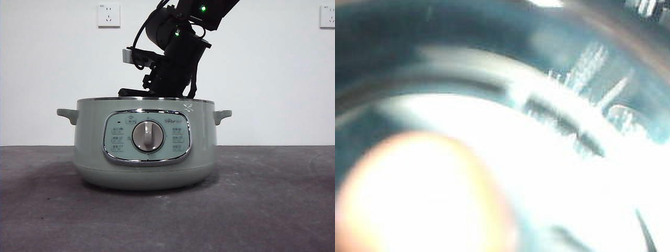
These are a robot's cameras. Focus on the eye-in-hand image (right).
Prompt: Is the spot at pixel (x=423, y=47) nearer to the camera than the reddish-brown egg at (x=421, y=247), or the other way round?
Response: The reddish-brown egg at (x=421, y=247) sits closer.

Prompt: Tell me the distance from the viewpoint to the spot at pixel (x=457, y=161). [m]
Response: Somewhere near 0.134 m.

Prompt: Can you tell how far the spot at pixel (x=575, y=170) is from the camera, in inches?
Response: That's 7.4 in.

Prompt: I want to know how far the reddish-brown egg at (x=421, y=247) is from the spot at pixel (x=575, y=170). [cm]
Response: It's about 8.0 cm.

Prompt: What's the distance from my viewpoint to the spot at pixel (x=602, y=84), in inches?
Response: The depth is 6.9 in.

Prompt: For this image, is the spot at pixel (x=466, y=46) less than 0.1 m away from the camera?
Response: no

